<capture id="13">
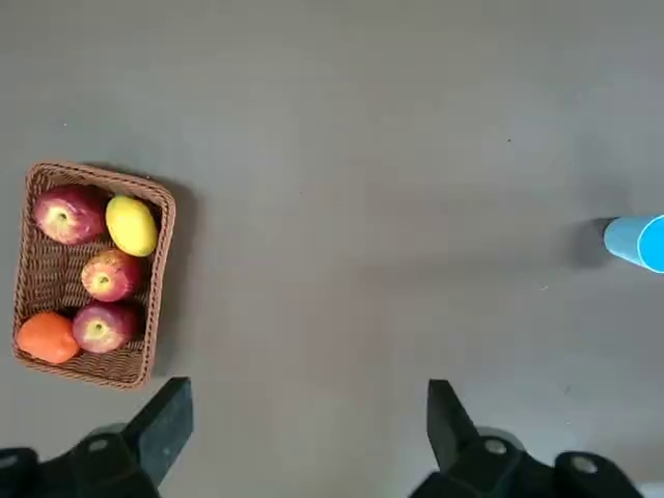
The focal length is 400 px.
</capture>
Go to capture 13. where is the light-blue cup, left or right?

right

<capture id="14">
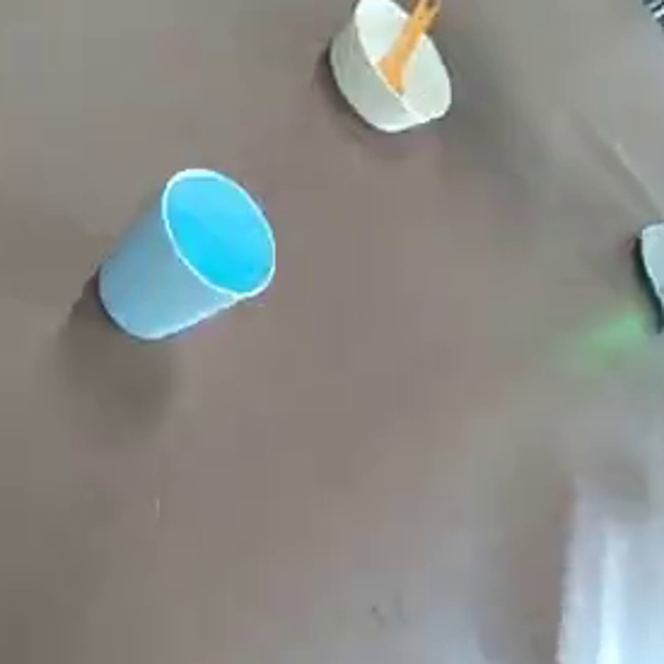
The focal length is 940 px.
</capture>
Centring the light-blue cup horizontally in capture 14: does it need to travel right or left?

right

